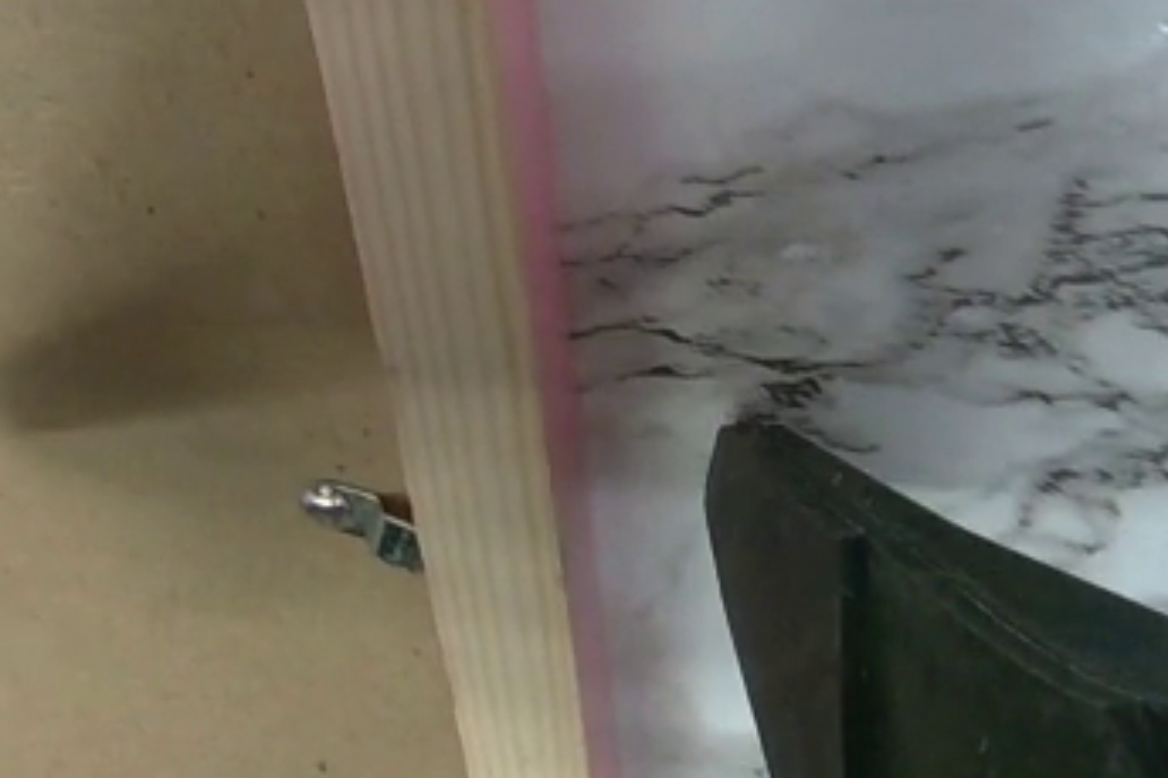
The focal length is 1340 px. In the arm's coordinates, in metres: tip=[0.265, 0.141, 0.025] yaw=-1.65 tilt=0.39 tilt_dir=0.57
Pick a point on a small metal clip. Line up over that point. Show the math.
Small metal clip: at (368, 521)
Spot straight below the gripper: (356, 408)
Offset right in the image ≈ 0.001 m
Offset up in the image ≈ -0.017 m
Image right, in the arm's axes = (cos(yaw), sin(yaw)) = (cos(-1.65), sin(-1.65)) = (-0.079, -0.997)
Image up, in the arm's axes = (-sin(yaw), cos(yaw)) = (0.997, -0.079)
Move = offset right * image right + offset up * image up = 0.001 * (-0.079, -0.997) + (-0.017) * (0.997, -0.079) = (-0.017, 0.000) m
Target = tip + move = (0.265, 0.141) + (-0.017, 0.000) = (0.248, 0.141) m
Length of the move = sqrt((-0.017)^2 + 0.000^2) = 0.017 m
Lined up already (within 0.02 m)? 0.017 < 0.02, so yes
